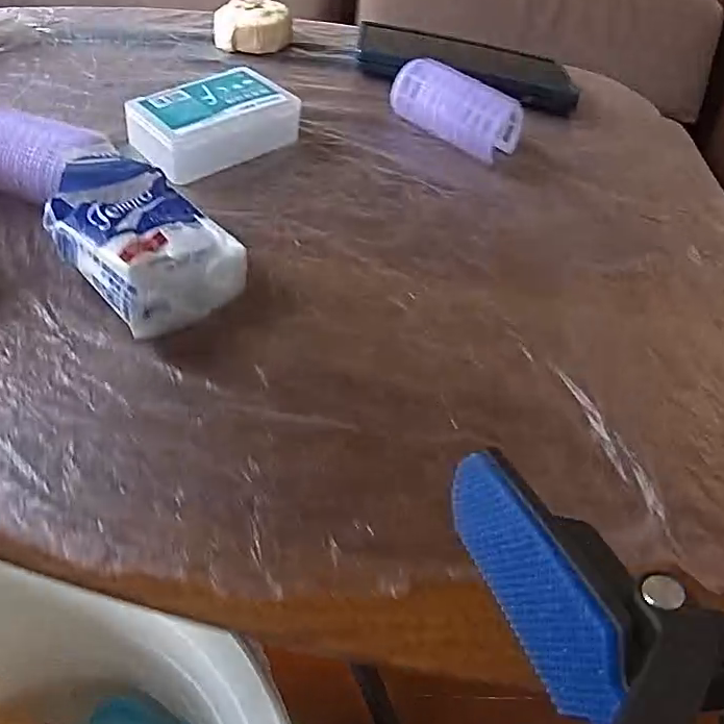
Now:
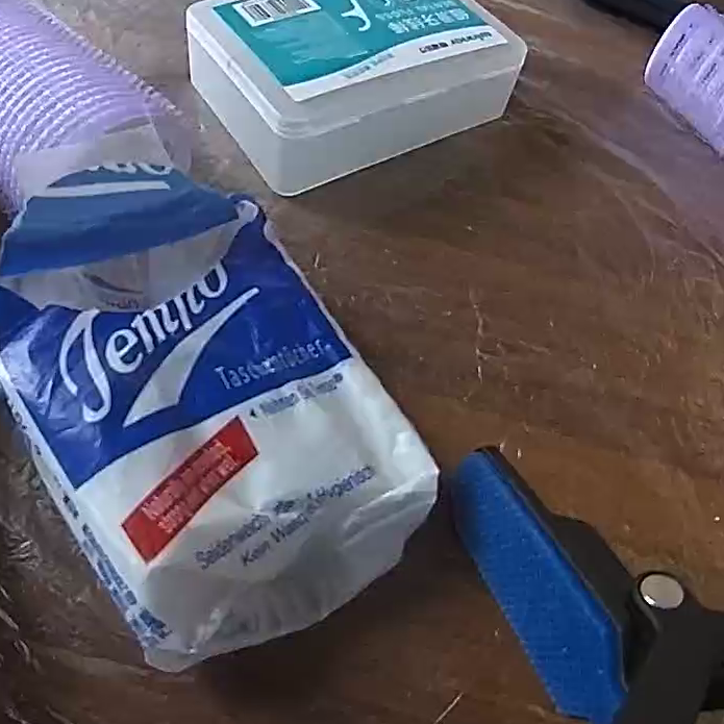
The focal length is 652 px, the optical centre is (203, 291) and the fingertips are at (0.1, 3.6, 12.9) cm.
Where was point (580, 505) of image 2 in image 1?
[335, 284]
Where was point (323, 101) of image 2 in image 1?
[192, 134]
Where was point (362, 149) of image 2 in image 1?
[215, 158]
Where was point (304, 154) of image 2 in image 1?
[184, 159]
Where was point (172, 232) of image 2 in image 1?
[126, 177]
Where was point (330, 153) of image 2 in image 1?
[198, 158]
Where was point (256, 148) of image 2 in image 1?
[163, 162]
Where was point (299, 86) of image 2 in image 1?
[180, 129]
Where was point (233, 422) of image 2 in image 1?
[157, 232]
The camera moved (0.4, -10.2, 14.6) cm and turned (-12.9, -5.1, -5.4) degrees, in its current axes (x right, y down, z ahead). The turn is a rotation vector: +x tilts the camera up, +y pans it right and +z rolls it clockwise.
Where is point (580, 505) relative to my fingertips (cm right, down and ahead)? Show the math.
Same point in image 1: (335, 284)
Lens distortion: too large to triangulate
Depth ~ 11.3 cm
Right of the camera ~ 7.8 cm
Down from the camera ~ 4.4 cm
From the fingertips = (right, down, depth) - fingertips = (7.8, 4.4, 11.3) - (0.1, 3.6, 12.9) = (7.7, 0.8, -1.6) cm
Is that point where the fingertips would close? no
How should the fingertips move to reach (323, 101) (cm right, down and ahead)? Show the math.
Same point in image 1: (192, 134)
Lens distortion: small
Corrected for the turn = (192, 134) rotated by (12.9, 5.1, 5.4) degrees = (275, -32)
Shift in y = -32 - 101 = -133 px
Pixels from centre = -32 - 291 = -323 px
Depth = (focal length * move down - pixels from centre * move ahead) / shift = (652 * (-10.2) - (-323) * 14.6) / (-133) = (-6650.4 - (-4715.8)) / (-133) = -1934.6 / (-133) = 14.5 cm
Right of the camera ~ 2.8 cm
Down from the camera ~ -4.4 cm
From the fingertips = (right, down, depth) - fingertips = (2.8, -4.4, 14.5) - (0.1, 3.6, 12.9) = (2.7, -8.0, 1.6) cm
Is that point where the fingertips would close? no
